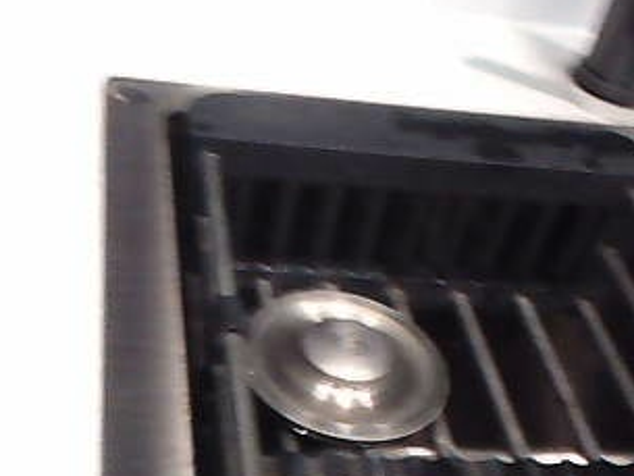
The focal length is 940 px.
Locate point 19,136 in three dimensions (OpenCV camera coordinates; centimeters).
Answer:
(-11.4, -3.9, 36.4)

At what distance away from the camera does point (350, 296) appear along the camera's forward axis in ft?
1.35

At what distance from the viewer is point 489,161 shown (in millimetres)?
410

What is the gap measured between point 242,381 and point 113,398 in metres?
0.04

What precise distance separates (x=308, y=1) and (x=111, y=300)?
0.910 feet

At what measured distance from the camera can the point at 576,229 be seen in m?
0.44

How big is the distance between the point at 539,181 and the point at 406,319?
83 mm

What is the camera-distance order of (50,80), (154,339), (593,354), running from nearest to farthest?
1. (154,339)
2. (50,80)
3. (593,354)

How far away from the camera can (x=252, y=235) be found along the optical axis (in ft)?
1.38

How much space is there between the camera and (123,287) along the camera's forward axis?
29.8 centimetres

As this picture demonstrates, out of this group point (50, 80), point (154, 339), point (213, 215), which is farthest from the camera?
point (50, 80)

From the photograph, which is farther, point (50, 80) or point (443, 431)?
point (50, 80)

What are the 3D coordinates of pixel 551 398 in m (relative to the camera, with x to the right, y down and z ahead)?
(0.103, 0.070, 0.413)

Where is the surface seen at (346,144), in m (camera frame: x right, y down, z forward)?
(0.012, -0.038, 0.398)

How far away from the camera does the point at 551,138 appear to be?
1.427 feet

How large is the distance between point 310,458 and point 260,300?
9.5 cm

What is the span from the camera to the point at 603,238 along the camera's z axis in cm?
44.3

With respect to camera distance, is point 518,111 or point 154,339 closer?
point 154,339

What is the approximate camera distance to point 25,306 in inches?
11.30

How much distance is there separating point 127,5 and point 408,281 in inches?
7.68

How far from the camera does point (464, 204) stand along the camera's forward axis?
0.42 m

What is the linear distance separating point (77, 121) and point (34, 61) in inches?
2.04

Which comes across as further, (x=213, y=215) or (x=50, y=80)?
(x=50, y=80)
